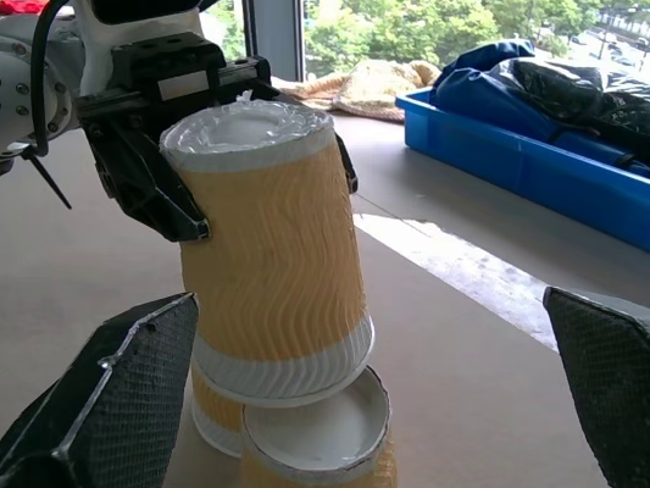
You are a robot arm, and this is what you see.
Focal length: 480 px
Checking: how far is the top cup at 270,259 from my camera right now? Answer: 15.2 cm
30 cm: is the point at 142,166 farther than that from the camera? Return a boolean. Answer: false
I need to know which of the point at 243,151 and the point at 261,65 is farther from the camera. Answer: the point at 261,65
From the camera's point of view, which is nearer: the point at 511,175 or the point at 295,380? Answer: the point at 295,380
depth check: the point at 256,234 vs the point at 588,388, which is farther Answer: the point at 256,234
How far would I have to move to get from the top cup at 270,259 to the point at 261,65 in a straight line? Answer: 9.8 cm
